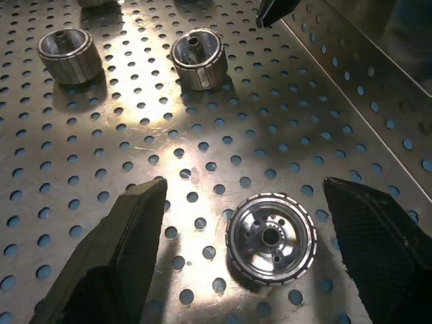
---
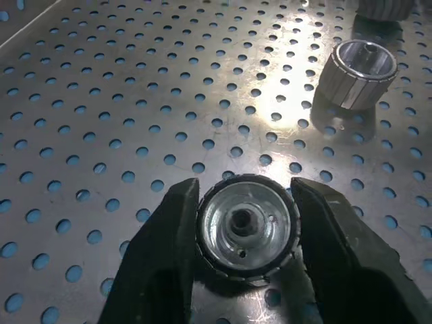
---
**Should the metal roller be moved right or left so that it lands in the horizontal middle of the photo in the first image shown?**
right

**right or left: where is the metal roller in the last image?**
right

